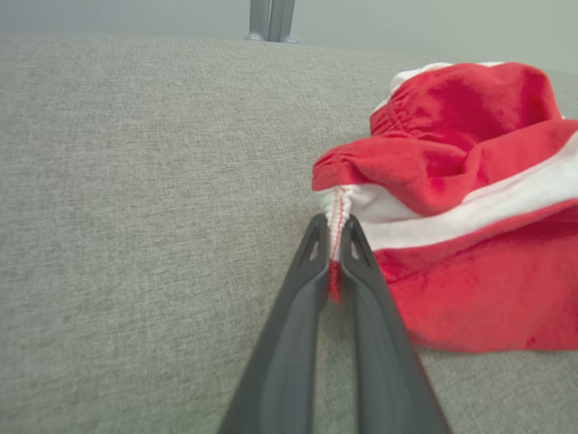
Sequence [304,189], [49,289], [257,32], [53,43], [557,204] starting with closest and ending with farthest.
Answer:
[557,204]
[49,289]
[304,189]
[53,43]
[257,32]

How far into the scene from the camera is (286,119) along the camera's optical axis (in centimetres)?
18.1

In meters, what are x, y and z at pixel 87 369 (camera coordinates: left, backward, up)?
(0.063, -0.098, -0.048)

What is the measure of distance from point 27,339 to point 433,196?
13.9 cm

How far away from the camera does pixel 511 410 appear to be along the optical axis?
0.105m

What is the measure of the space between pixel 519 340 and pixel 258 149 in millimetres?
154

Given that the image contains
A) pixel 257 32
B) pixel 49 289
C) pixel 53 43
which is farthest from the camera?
pixel 257 32

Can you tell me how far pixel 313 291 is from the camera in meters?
0.072

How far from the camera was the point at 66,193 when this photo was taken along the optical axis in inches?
5.18

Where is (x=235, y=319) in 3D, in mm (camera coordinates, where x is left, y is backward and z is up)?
(19, -112, -38)

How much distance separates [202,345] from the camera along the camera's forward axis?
10.6 centimetres

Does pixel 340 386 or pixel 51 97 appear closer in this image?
pixel 340 386

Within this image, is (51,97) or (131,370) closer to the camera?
(131,370)

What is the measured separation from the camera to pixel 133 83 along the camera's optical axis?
0.183m

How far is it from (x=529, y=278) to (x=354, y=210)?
85 mm

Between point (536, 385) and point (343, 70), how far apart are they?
0.790 feet

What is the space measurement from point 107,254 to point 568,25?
1074 mm

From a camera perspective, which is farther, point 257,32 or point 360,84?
point 257,32

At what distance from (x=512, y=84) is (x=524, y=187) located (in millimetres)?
59

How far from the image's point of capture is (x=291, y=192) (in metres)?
0.148

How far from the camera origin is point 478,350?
11.2 centimetres

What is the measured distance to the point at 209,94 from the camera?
0.612 ft

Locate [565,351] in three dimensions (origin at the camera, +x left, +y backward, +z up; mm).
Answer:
(-131, -121, -64)
